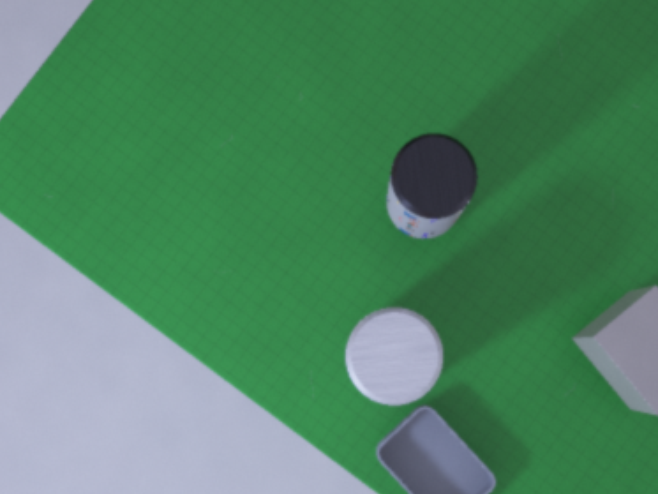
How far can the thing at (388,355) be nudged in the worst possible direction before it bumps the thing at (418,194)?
6.9 centimeters

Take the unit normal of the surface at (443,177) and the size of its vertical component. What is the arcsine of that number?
90 degrees

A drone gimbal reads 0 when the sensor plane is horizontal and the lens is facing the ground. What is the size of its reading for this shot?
7 degrees

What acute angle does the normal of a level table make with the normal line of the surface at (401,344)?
0 degrees

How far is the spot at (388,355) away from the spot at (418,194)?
12.3 centimeters

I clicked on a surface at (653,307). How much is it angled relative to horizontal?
0 degrees

